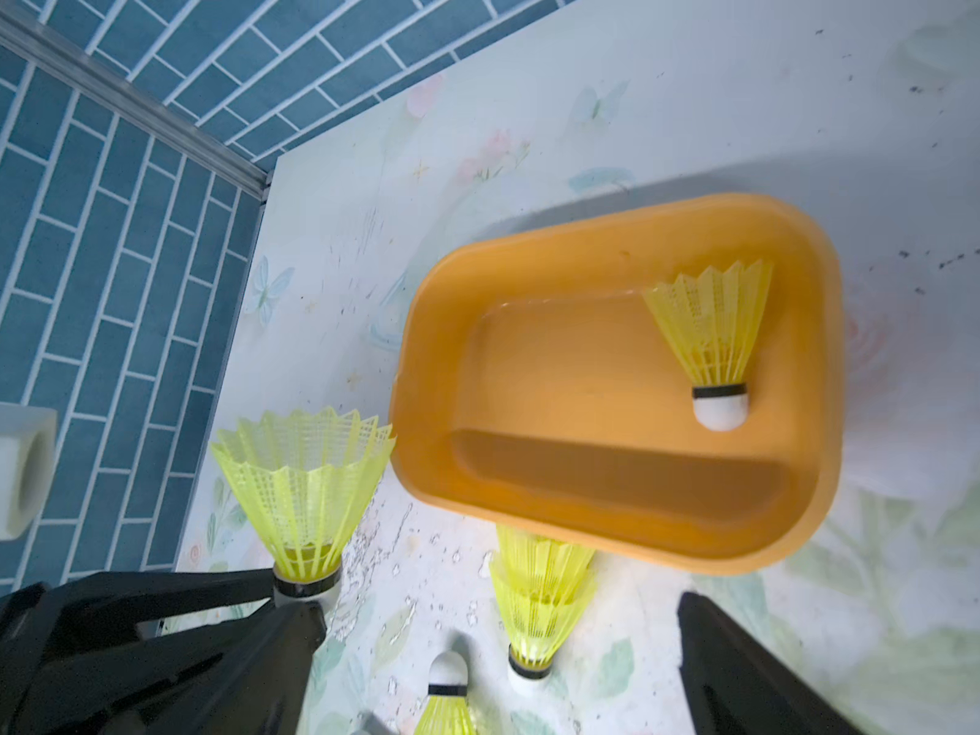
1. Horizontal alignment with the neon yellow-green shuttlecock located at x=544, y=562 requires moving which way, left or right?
right
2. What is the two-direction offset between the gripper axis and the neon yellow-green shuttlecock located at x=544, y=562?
right: 3.3cm, down: 9.4cm
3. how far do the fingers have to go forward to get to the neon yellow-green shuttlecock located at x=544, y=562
9.7cm
